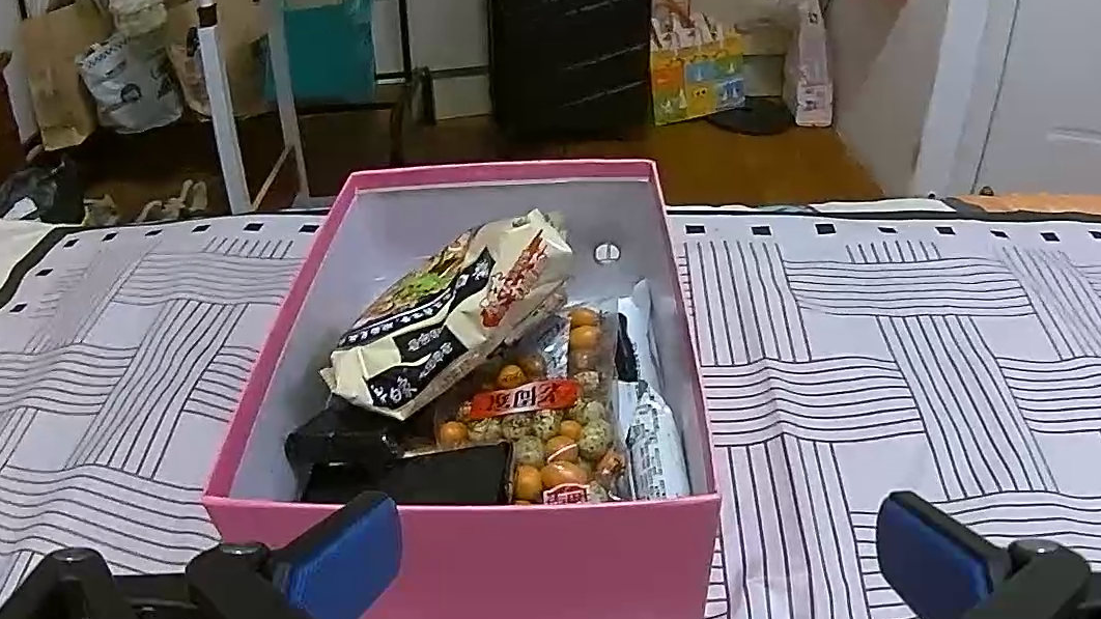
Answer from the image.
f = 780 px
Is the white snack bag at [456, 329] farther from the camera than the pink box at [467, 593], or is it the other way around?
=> The white snack bag.
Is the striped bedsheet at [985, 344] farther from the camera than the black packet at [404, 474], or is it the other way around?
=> The striped bedsheet.
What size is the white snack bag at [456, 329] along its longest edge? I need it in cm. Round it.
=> 13 cm.
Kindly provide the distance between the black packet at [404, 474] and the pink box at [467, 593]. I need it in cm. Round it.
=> 7 cm.
